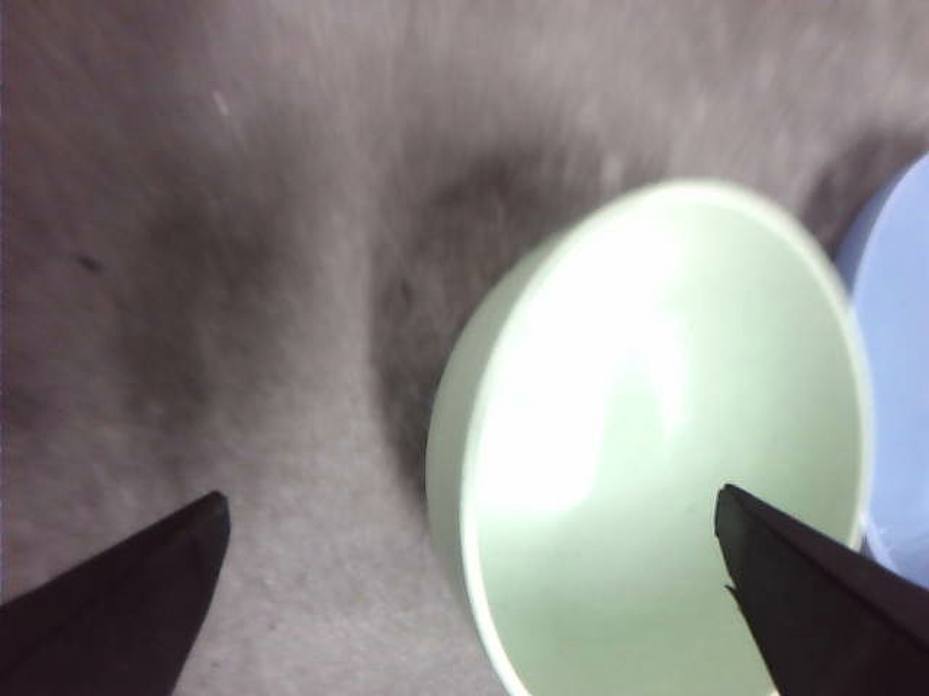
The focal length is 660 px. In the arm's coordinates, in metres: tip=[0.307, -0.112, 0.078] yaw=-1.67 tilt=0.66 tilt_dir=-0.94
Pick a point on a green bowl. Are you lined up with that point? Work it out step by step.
Green bowl: pixel (665, 355)
Spot straight below the gripper: (465, 502)
Error right in the image ≈ 0.095 m
Error up in the image ≈ 0.033 m
Image right, in the arm's axes = (cos(yaw), sin(yaw)) = (cos(-1.67), sin(-1.67)) = (-0.099, -0.995)
Image up, in the arm's axes = (-sin(yaw), cos(yaw)) = (0.995, -0.099)
Move = error right * image right + error up * image up = 0.095 * (-0.099, -0.995) + 0.033 * (0.995, -0.099) = (0.023, -0.098) m
New position = tip + move = (0.307, -0.112) + (0.023, -0.098) = (0.330, -0.210) m
Distance to move = sqrt(0.023^2 + (-0.098)^2) = 0.101 m
Lined up (within 0.02 m)? 0.101 >= 0.02, so no
